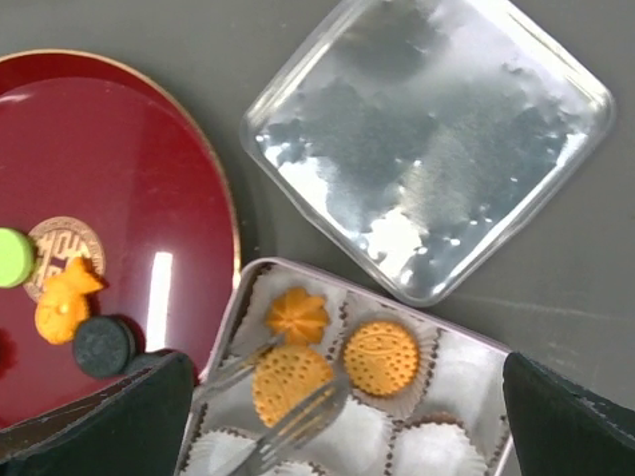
Query: If the hand sits mid-frame, which side of it, left or right, has less room to spare because of the round green cookie?
Result: Left
Query: Relative to the round green cookie, is a rightward gripper move in the camera view a move toward or away from it?
Result: Away from
